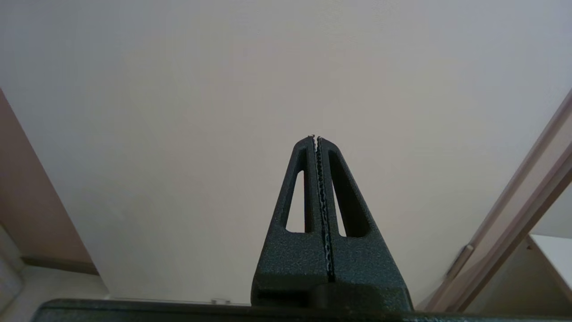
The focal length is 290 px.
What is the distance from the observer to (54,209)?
2.611 ft

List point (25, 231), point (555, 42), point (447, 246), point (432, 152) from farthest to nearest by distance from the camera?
1. point (25, 231)
2. point (447, 246)
3. point (432, 152)
4. point (555, 42)

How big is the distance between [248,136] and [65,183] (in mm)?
413

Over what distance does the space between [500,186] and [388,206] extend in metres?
0.200

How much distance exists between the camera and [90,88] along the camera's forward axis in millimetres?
463

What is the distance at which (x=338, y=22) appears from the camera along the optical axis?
0.385 m

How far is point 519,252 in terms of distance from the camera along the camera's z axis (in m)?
0.589

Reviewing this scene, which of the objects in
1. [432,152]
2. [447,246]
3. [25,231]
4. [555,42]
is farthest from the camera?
[25,231]

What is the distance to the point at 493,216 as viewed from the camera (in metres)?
0.565

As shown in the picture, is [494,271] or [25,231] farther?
[25,231]

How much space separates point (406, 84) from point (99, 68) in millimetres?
465

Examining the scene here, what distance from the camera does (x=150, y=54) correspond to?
423 millimetres

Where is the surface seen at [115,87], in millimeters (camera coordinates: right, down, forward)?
(-272, -118, 458)

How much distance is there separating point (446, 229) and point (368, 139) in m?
0.286

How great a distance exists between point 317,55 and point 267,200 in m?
0.297

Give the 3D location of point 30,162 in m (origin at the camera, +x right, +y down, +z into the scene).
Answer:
(-0.631, 0.001, 0.706)

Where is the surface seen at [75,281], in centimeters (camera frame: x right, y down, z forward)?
(-66.8, 37.4, 90.8)

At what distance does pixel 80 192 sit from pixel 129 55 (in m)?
0.354

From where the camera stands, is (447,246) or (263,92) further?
(447,246)

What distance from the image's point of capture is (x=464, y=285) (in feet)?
2.269

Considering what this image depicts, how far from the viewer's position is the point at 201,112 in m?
0.474

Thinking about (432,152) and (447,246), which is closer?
(432,152)

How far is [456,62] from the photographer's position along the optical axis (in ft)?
1.333
